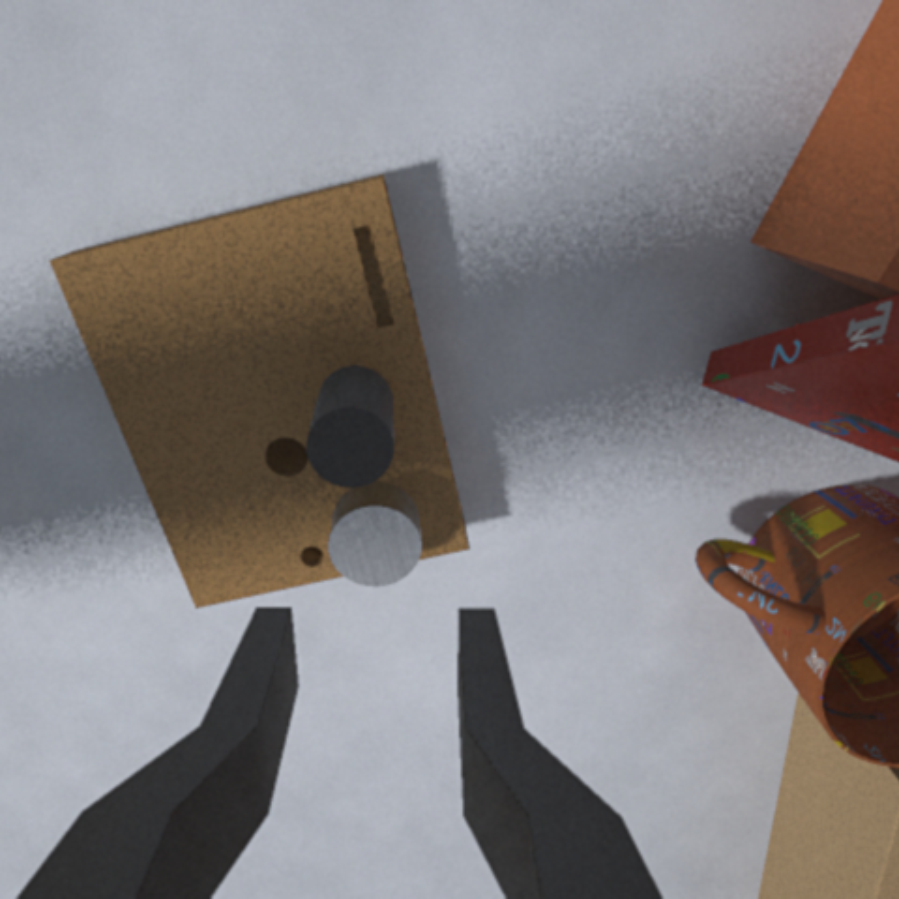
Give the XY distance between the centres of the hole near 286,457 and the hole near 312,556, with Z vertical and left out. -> 4 cm.
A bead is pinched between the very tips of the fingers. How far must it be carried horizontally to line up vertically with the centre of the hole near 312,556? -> 7 cm.
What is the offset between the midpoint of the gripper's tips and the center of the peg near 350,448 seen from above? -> 1 cm.
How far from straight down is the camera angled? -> 24°.
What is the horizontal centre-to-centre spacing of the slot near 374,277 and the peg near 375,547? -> 9 cm.
